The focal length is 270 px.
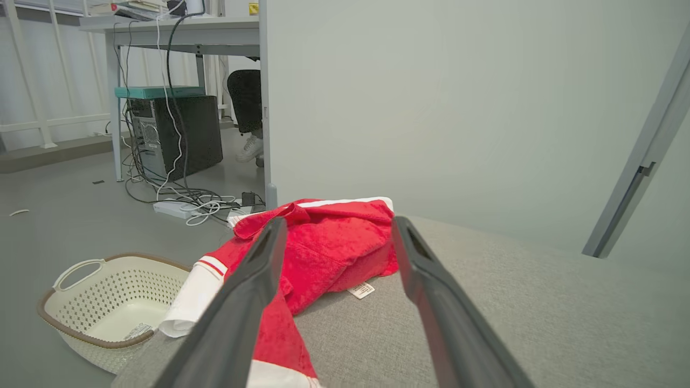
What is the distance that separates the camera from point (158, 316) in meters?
0.65

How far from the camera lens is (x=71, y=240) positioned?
3.104 ft

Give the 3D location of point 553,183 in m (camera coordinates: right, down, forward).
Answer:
(0.518, -0.010, 0.638)

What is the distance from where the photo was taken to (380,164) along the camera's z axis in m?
0.78

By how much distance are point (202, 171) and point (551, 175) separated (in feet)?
5.74

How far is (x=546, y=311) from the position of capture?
11.37 inches

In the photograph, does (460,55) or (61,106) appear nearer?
(460,55)

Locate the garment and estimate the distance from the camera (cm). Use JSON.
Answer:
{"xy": [329, 248], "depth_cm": 29.4}

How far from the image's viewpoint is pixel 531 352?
0.24 m

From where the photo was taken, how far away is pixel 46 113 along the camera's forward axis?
150.0 cm

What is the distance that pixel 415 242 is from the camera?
0.09m

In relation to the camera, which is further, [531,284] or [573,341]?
[531,284]

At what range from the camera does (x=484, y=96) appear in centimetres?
62.6

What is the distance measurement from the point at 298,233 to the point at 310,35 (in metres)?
0.61

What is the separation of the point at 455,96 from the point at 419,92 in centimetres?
8.9

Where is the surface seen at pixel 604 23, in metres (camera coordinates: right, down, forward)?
(0.529, -0.332, 0.501)

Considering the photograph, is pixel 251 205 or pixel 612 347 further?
pixel 251 205

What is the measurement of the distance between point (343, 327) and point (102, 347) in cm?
46.5
